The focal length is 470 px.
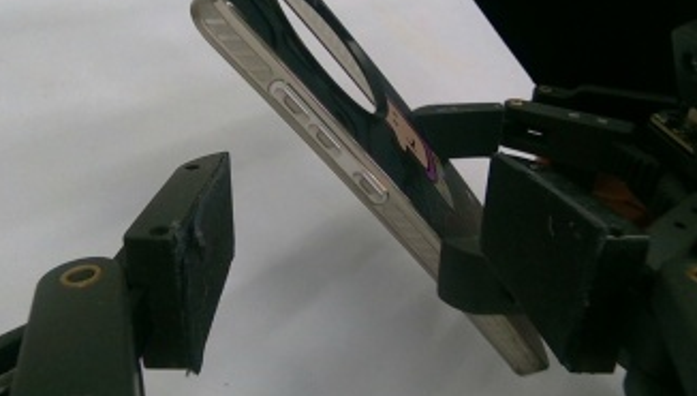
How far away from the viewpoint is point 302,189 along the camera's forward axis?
0.838 ft

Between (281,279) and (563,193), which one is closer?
(563,193)

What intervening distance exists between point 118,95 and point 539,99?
19.5cm

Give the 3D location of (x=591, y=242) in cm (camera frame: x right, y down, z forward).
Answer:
(3.6, 0.7, 7.2)

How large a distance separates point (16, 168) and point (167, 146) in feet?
0.211

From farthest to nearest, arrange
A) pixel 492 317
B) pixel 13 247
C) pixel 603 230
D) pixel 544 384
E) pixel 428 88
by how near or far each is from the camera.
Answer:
pixel 428 88
pixel 544 384
pixel 13 247
pixel 492 317
pixel 603 230

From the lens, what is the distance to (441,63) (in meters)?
0.383

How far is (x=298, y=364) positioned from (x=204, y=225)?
0.153 meters

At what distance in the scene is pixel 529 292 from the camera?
0.290 feet

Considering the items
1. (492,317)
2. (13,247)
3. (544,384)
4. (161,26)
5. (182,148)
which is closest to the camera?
(492,317)

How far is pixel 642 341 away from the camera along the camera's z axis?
2.79 inches

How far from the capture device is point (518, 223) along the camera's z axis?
0.092 metres

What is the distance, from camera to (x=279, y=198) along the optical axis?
244mm

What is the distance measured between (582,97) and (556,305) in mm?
148

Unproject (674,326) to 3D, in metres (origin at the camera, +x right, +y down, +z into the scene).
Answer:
(0.041, 0.016, 0.062)

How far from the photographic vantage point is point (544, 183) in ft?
0.277

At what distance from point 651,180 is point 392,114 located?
0.091m

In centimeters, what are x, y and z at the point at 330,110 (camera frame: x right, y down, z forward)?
(-0.5, -2.2, 11.7)

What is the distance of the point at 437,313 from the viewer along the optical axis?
276mm

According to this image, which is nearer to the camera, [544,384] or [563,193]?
[563,193]

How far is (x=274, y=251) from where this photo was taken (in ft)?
0.758

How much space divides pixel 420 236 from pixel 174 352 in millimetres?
79

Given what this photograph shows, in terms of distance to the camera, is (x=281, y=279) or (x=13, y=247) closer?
(x=13, y=247)
